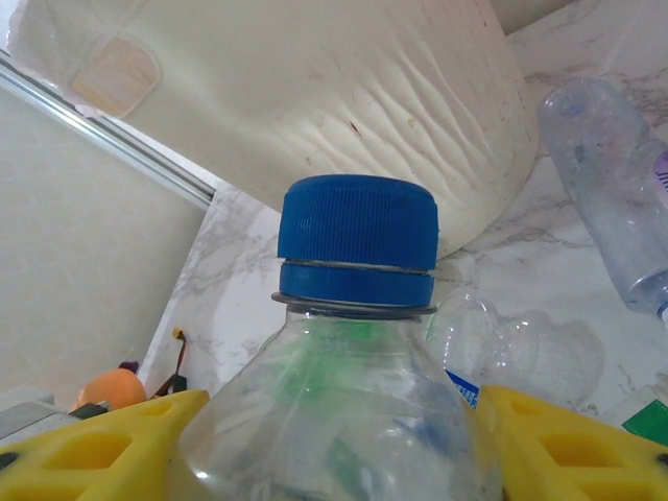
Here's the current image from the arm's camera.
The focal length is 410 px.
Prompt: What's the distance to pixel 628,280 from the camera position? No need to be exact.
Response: 8 in.

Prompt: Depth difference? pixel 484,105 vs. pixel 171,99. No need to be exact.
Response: 2 in.

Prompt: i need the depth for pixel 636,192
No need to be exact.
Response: 8 in.

